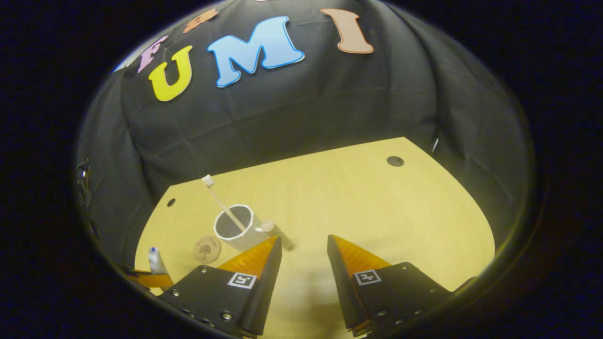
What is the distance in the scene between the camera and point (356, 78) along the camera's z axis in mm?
417

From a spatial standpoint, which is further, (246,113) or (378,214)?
(246,113)

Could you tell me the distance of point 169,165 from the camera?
71.2 cm

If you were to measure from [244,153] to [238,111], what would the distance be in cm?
21.6

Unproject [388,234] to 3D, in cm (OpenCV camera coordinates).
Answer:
(17.6, 11.0, 24.6)

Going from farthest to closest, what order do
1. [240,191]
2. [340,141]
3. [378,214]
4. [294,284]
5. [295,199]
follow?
[340,141] → [240,191] → [295,199] → [378,214] → [294,284]

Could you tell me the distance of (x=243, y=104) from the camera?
50.3 cm

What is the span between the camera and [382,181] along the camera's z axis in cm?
35.7

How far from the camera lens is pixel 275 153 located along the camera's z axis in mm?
642

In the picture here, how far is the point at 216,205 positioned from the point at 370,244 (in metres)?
0.432

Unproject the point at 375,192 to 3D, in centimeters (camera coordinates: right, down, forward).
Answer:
(18.8, 2.2, 33.9)

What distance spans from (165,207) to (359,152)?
830mm

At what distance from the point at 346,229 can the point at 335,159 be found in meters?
0.280

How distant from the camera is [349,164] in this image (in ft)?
1.467

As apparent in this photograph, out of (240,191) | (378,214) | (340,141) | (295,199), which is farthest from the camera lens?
(340,141)

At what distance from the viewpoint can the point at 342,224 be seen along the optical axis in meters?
0.297

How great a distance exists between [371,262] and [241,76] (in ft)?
2.204

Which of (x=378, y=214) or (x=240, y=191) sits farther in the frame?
(x=240, y=191)

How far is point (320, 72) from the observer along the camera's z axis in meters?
0.411

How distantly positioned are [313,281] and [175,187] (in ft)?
2.542

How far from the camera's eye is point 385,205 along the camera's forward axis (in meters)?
0.302

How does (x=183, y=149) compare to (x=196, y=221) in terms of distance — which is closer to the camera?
(x=196, y=221)

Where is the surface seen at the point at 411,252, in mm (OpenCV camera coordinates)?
(209, 142, 199)
